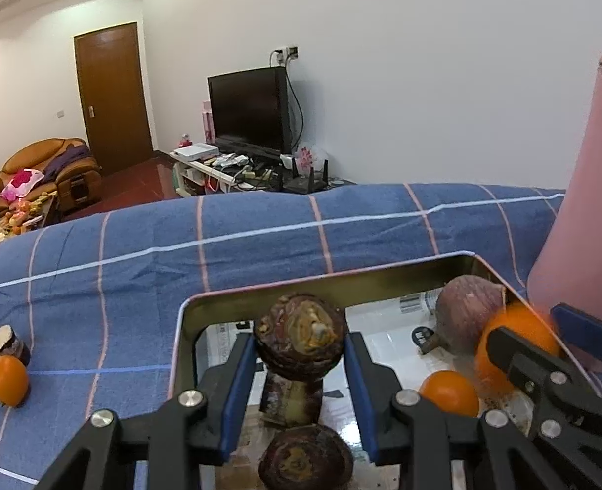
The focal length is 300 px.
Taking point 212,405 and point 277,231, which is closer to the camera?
point 212,405

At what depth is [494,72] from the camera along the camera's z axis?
68.9 cm

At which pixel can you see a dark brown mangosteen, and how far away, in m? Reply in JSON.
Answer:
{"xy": [300, 337], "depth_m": 0.109}

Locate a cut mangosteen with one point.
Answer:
(6, 348)

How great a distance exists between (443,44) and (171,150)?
3.353 meters

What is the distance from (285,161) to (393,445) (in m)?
1.377

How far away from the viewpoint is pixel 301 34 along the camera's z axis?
1232 mm

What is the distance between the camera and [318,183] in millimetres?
1265

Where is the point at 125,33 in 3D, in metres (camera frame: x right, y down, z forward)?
(-2.316, -2.881, 2.796)

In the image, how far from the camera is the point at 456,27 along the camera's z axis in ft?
2.320

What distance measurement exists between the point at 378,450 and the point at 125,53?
4.572m

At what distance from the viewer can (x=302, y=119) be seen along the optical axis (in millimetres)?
1427

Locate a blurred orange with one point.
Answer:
(519, 331)

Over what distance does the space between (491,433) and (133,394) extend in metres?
0.191

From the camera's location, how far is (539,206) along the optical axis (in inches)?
9.85

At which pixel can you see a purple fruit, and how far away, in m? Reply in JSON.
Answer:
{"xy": [463, 313], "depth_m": 0.153}

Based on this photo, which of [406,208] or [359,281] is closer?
[359,281]

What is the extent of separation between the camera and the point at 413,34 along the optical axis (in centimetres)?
84.1

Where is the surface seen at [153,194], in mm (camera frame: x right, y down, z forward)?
(-1434, -512, 2686)

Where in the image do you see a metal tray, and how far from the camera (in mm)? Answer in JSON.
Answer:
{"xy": [189, 317], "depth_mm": 163}

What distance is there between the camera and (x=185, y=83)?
8.002ft

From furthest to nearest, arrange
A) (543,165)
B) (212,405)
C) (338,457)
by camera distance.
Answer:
(543,165), (338,457), (212,405)
